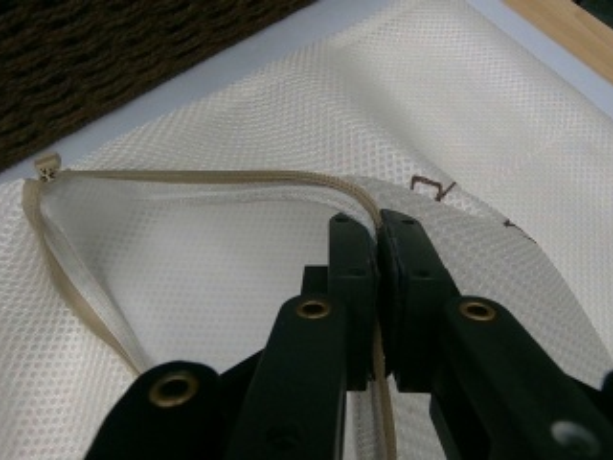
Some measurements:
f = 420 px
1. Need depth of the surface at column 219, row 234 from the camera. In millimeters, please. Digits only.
225
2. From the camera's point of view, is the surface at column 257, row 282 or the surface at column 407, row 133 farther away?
surface at column 407, row 133
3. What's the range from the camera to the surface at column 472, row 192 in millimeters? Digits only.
240
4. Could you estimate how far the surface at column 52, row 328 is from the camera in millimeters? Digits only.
202
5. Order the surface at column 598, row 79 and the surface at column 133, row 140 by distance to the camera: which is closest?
surface at column 133, row 140
